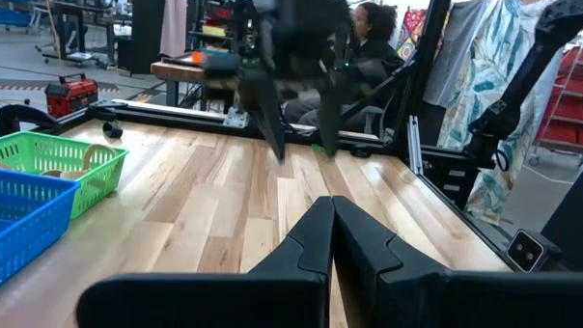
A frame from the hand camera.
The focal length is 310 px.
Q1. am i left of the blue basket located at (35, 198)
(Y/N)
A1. N.

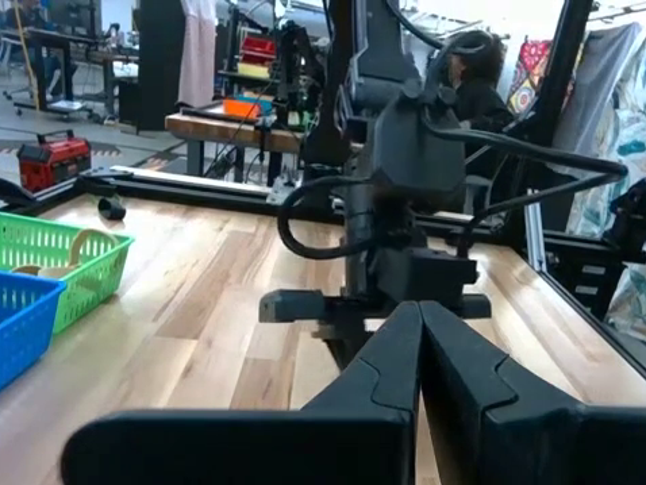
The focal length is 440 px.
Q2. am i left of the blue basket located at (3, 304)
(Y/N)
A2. N.

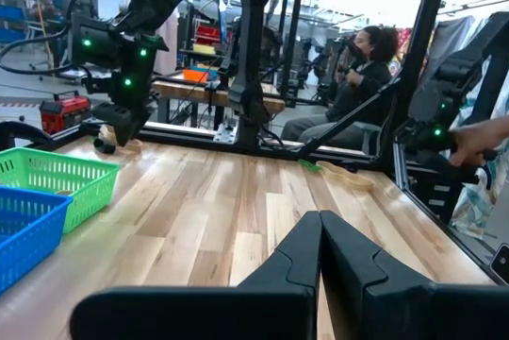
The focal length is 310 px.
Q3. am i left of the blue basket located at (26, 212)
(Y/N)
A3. N.

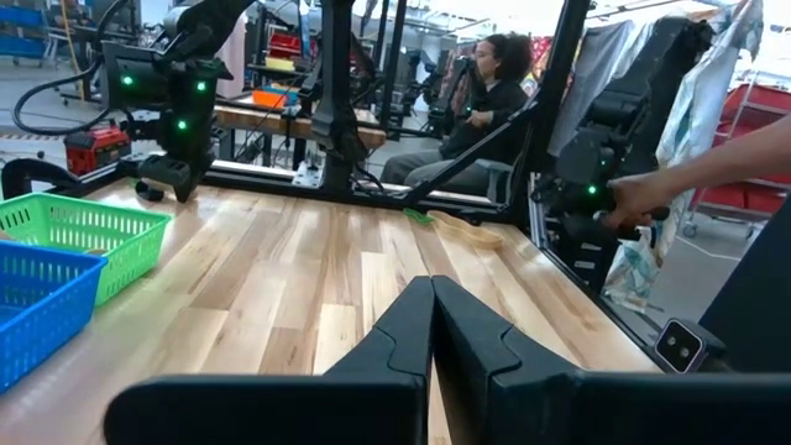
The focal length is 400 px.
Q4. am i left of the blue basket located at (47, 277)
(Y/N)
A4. N.

